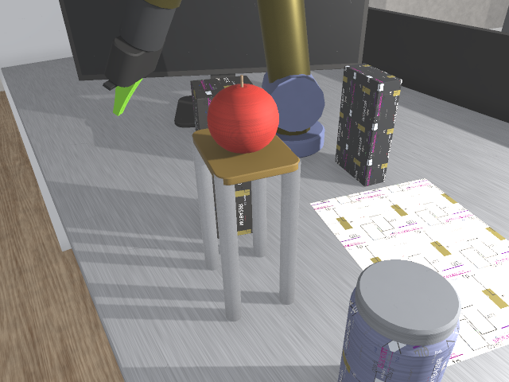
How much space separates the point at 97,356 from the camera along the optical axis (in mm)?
1271

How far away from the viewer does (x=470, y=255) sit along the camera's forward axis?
533mm

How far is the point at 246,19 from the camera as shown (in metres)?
0.85

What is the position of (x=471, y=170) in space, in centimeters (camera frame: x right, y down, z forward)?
(36.9, -3.5, 71.1)

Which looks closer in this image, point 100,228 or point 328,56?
point 100,228

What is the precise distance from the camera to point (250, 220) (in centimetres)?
56.7

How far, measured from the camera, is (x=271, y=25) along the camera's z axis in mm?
661

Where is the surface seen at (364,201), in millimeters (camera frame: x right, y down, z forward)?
(169, 16, 639)

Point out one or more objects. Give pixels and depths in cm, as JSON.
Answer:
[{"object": "jar", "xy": [399, 325], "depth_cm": 27.3}]

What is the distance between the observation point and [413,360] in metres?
0.28

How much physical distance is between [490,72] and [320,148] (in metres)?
0.42

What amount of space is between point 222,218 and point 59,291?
1347 mm

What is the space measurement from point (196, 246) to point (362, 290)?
30.4cm

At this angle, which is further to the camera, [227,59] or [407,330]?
[227,59]

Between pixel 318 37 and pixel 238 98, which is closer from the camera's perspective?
pixel 238 98

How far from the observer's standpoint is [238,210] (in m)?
0.55

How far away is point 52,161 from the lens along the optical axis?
76.7 cm

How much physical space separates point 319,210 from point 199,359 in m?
0.29
